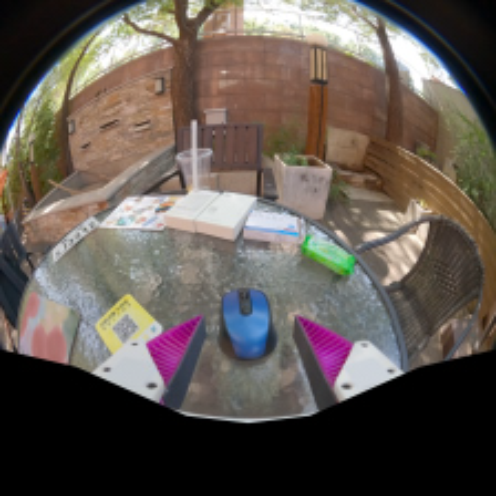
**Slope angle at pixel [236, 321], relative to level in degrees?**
Approx. 6°

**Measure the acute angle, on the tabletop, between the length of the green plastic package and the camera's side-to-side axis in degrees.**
Approx. 41°

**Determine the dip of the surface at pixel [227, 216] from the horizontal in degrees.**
Approx. 1°

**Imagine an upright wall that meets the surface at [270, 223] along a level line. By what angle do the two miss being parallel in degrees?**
Approx. 87°

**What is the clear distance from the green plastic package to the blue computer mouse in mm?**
Approx. 114 millimetres

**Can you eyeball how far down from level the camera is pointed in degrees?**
Approx. 42°

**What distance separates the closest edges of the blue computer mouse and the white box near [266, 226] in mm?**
Approx. 127 millimetres

